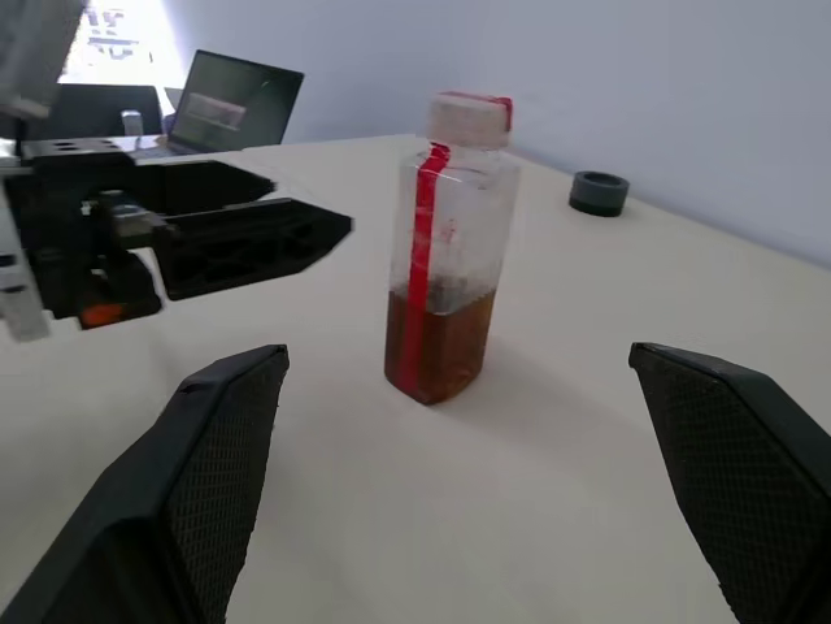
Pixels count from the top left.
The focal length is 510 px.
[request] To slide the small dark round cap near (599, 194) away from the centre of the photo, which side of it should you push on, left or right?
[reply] left
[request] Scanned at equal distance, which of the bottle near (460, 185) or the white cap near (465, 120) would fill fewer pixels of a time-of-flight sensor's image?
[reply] the white cap
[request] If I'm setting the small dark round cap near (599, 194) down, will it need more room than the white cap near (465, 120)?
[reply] yes
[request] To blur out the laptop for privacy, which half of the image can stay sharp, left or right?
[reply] right
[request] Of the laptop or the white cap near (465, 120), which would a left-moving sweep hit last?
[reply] the laptop
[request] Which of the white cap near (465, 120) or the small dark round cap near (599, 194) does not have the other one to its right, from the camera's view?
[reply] the small dark round cap
